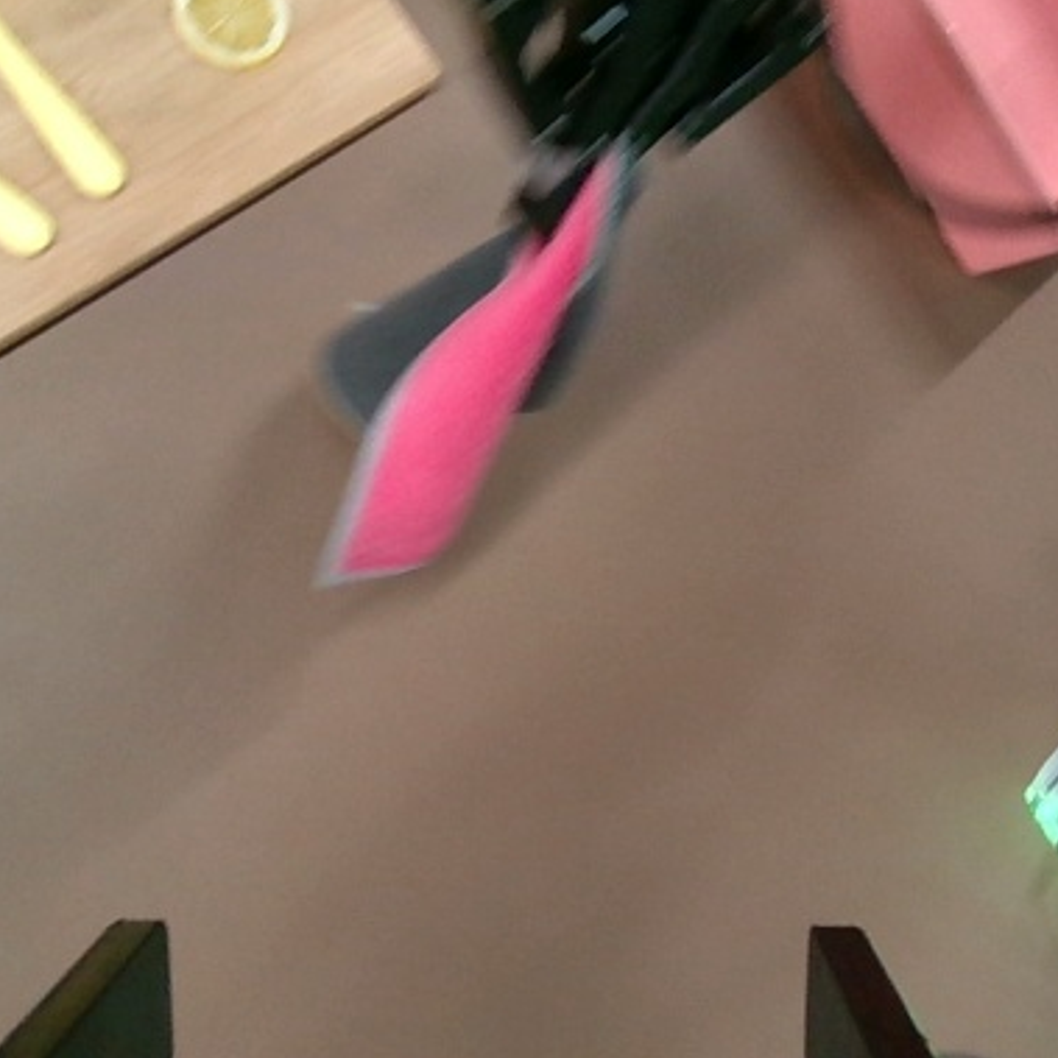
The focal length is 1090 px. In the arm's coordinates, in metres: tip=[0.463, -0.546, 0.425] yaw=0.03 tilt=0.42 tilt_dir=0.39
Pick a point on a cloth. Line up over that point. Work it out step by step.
Cloth: at (473, 400)
Spot straight below the gripper: (224, 704)
Gap right in the image ≈ 0.067 m
Gap up in the image ≈ 0.125 m
Image right, in the arm's axes = (cos(yaw), sin(yaw)) = (cos(0.03), sin(0.03)) = (1.000, 0.030)
Image up, in the arm's axes = (-sin(yaw), cos(yaw)) = (-0.030, 1.000)
Move = gap right × image right + gap up × image up = 0.067 × (1.000, 0.030) + 0.125 × (-0.030, 1.000) = (0.063, 0.127) m
Target = tip + move = (0.463, -0.546) + (0.063, 0.127) = (0.526, -0.419) m
Length of the move = √(0.063² + 0.127²) = 0.142 m
Lined up already (within 0.02 m)? 0.142 ≥ 0.02, so no
